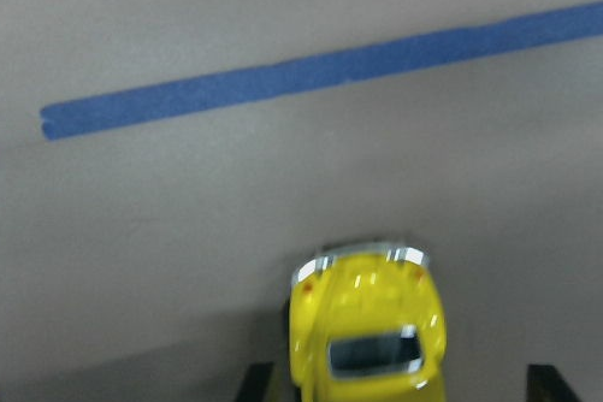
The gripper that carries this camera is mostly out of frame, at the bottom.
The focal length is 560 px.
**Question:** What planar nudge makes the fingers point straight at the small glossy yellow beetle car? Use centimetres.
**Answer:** Left: 0.9 cm and up: 1.6 cm.

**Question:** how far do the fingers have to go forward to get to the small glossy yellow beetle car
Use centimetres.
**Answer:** ~0.6 cm.

